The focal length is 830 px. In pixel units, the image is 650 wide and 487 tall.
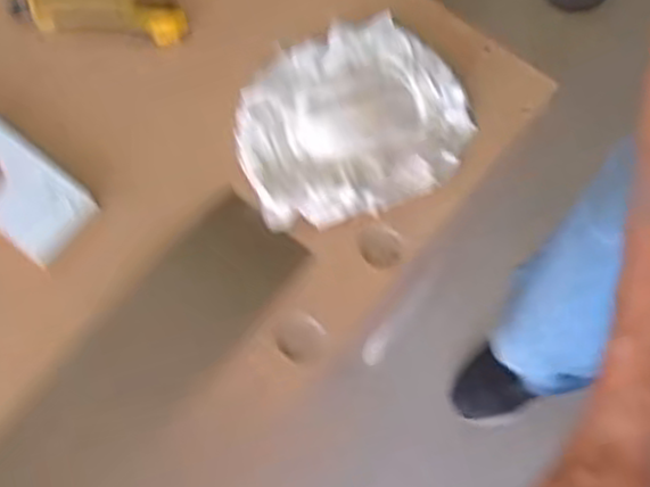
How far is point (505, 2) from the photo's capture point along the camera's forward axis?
5.155 feet

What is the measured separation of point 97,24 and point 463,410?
757 millimetres

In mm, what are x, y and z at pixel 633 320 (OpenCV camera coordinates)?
(146, 37, 404)

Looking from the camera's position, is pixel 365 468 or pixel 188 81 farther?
pixel 365 468

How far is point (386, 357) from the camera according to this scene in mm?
1252

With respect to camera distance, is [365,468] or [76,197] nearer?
[76,197]

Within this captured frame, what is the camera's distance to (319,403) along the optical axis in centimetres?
124.8

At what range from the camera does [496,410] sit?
3.943ft

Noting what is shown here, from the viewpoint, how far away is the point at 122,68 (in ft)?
2.387

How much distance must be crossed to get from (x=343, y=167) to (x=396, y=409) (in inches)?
25.76

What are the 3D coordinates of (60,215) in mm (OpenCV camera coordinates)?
(-208, -22, 649)

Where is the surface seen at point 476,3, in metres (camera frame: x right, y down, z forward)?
(0.281, -0.446, 1.573)

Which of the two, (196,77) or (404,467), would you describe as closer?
(196,77)

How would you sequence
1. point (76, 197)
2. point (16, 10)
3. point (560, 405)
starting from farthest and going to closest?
point (560, 405) → point (16, 10) → point (76, 197)

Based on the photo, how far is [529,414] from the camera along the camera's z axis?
1.218m

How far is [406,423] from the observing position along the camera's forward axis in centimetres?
124.4

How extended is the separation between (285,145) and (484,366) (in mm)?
652

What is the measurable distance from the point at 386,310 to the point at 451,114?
0.592 meters

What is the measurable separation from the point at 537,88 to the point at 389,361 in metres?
0.629

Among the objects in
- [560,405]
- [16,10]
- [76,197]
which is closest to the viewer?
[76,197]

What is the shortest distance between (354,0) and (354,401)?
668 mm

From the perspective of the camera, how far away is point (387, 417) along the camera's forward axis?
1233 mm

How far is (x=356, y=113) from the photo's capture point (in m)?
0.675
